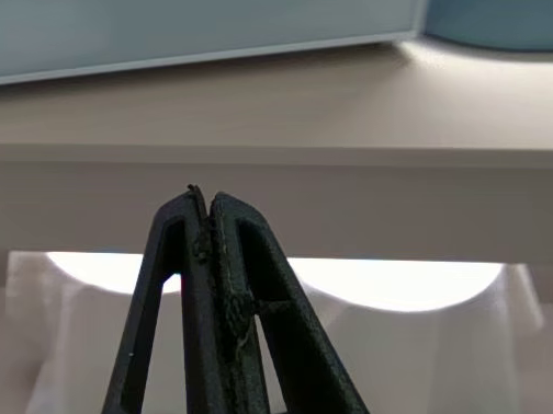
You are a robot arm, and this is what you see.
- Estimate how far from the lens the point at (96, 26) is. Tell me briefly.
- Maybe 47.5cm.
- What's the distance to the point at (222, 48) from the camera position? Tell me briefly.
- Approximately 51.4cm.
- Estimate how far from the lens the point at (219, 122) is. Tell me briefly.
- 48.1cm.
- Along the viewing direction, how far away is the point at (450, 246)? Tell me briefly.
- It's 53.2cm away.
